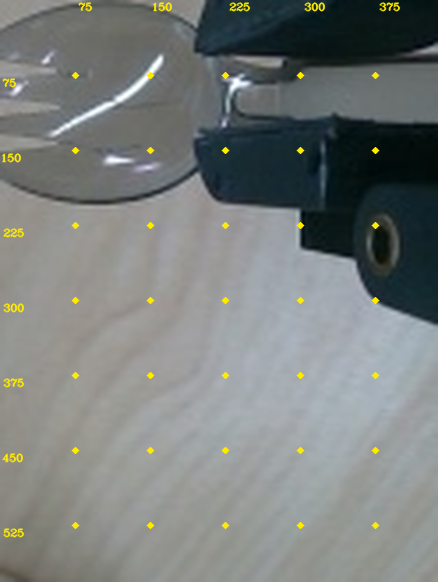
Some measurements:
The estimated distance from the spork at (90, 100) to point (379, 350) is 0.088 m.
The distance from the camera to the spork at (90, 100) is 0.153 m.
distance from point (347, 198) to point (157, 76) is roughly 0.077 m
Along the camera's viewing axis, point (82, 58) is 0.153 m out.
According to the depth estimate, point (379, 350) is 0.184 m from the camera.
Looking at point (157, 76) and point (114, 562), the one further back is point (114, 562).
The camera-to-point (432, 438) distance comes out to 0.181 m.
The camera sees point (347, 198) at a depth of 0.075 m.
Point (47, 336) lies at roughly 0.253 m from the camera.
